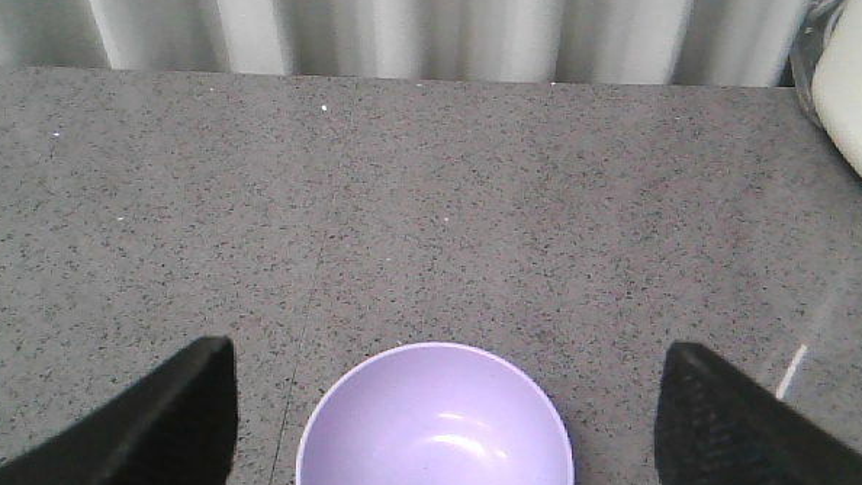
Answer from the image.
Q: In the gripper frame, how far must I translate up or down so I'm aligned with the bowl near (436, 461)?
[A] 19.8 cm up [B] 19.8 cm down
A: B
Q: what's the side-to-side gap from the fingers to the bowl near (436, 461)
A: 0.7 cm to the left
Q: Advance the TCP 10 cm along its approach direction: would it remain short of the bowl near (436, 461)?
[A] Yes [B] No
A: A
